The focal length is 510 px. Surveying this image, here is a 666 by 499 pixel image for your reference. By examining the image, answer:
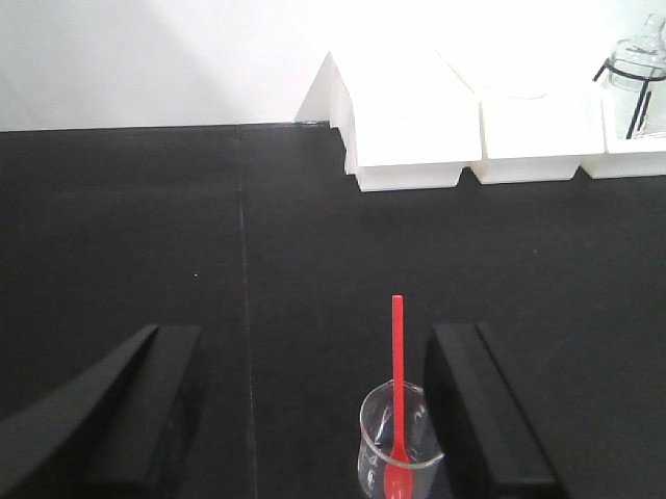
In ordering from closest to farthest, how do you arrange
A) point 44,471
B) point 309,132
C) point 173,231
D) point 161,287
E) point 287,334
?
1. point 44,471
2. point 287,334
3. point 161,287
4. point 173,231
5. point 309,132

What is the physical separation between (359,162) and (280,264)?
0.157 metres

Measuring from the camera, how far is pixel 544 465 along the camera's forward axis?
7.4 centimetres

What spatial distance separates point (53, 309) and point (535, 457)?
496mm

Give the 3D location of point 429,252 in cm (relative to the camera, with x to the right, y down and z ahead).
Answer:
(11.9, 2.8, 56.8)

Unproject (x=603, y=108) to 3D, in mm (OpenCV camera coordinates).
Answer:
(352, -148, 648)

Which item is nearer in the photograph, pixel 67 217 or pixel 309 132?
pixel 67 217

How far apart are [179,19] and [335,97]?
0.775ft

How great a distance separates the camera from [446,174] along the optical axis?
0.655 meters

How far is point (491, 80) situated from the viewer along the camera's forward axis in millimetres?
787

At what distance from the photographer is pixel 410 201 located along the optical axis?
64.5 centimetres

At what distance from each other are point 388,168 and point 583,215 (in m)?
0.243

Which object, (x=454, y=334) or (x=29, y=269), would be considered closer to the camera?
(x=454, y=334)

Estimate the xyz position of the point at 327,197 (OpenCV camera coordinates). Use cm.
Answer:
(0.7, -3.8, 64.5)

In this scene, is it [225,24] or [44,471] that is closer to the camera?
[44,471]

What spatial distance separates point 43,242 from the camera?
0.558m

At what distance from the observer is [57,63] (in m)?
0.703

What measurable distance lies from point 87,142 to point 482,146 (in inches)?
21.17

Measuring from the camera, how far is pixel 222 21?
702mm

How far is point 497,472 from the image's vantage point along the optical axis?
0.243ft

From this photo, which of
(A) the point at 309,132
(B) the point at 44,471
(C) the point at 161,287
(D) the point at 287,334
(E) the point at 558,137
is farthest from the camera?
(A) the point at 309,132

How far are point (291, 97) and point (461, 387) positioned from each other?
734 mm

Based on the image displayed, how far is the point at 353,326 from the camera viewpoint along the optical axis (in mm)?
478
